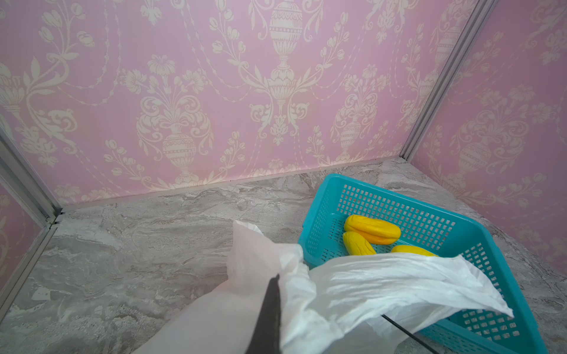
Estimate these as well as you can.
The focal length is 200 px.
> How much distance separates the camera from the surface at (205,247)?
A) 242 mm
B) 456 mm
B
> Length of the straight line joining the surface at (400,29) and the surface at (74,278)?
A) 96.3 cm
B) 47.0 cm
A
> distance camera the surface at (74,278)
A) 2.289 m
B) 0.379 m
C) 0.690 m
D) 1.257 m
B
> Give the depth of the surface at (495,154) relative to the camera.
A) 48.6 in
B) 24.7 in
B
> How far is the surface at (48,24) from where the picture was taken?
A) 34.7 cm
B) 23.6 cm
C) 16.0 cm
A
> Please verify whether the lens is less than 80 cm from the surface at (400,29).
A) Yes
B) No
A
